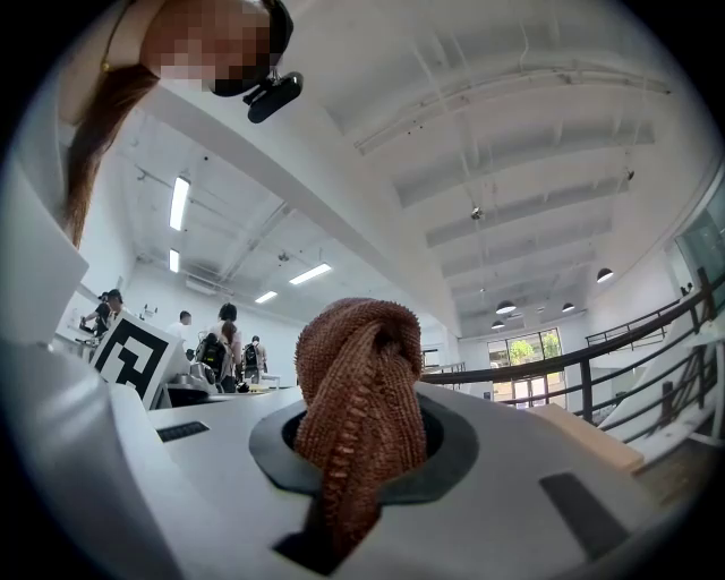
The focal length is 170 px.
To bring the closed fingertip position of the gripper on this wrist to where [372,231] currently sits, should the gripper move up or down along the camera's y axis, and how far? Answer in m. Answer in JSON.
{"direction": "up", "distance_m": 0.680}

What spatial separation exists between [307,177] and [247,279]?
18.822 ft

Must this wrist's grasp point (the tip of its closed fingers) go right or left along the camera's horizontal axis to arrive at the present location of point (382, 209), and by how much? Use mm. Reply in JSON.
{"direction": "right", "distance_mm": 210}

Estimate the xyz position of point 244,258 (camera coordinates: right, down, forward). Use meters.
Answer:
(-3.378, -0.937, 4.098)

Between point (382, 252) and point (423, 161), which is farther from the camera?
point (423, 161)

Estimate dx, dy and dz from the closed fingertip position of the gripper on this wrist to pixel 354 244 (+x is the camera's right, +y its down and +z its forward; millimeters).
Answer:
(-115, -523, 1509)

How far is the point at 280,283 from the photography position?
5.732 meters

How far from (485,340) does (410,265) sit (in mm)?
6448

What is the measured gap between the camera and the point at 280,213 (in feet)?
9.511

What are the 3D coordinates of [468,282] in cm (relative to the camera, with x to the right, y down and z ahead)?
(343.3, -34.2, 528.7)

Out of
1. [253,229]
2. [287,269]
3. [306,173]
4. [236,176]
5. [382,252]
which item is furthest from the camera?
[287,269]

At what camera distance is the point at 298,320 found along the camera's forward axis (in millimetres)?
7641

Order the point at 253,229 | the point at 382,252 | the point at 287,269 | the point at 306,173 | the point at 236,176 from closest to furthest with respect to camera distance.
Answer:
the point at 306,173, the point at 382,252, the point at 236,176, the point at 253,229, the point at 287,269

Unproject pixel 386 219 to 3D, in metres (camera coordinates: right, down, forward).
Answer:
(0.266, -0.967, 2.139)

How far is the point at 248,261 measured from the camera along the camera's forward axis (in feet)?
14.581

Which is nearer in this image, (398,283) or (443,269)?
(398,283)

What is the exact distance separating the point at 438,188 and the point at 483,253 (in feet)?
8.409

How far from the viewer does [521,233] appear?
3230mm

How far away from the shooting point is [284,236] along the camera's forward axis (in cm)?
366.6

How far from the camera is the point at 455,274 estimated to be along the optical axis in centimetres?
477.9

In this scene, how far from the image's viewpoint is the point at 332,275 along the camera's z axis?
538.9 cm

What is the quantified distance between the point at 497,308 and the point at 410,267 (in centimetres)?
309.3

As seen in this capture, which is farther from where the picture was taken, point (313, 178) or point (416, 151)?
point (416, 151)

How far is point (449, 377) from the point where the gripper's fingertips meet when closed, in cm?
129.1

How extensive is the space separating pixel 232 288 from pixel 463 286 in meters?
8.175

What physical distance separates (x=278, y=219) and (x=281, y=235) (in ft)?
2.176

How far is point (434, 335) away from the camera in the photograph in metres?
6.398
